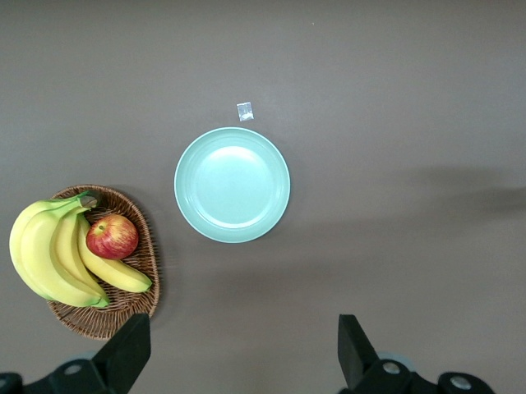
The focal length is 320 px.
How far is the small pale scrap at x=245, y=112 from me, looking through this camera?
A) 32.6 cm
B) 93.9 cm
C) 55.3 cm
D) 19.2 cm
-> C)
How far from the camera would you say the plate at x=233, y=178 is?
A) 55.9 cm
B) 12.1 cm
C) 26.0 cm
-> A)
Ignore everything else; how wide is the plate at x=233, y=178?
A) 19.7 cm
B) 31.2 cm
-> A)
